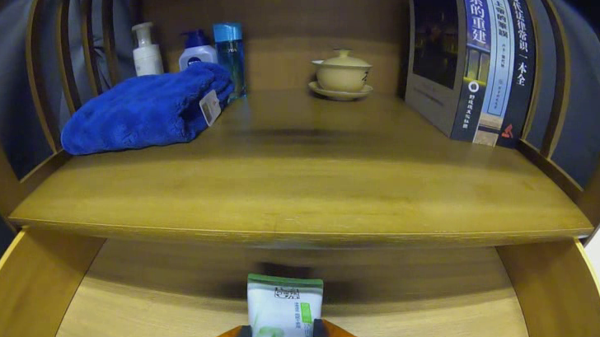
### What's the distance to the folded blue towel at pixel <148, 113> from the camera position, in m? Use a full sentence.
In camera coordinates, the folded blue towel at pixel <148, 113> has a depth of 0.227 m.

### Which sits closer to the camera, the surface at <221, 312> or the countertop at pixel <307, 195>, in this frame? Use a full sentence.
Looking at the surface at <221, 312> and the countertop at pixel <307, 195>, the camera sits closer to the countertop at pixel <307, 195>.

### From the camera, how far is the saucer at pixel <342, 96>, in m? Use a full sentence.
The camera sees the saucer at pixel <342, 96> at a depth of 0.382 m.

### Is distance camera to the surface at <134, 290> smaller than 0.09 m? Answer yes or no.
No

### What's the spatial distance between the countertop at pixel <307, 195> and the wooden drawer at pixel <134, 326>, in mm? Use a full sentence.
The countertop at pixel <307, 195> and the wooden drawer at pixel <134, 326> are 226 mm apart.

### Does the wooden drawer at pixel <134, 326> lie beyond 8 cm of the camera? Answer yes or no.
Yes

